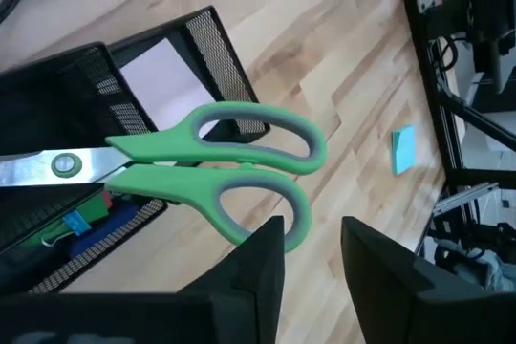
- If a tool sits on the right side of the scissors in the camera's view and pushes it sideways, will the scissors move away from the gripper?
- Yes.
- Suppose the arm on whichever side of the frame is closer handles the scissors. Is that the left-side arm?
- Yes.
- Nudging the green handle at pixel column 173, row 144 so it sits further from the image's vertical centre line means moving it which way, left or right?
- Left.
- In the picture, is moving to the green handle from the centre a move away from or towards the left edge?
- Towards.
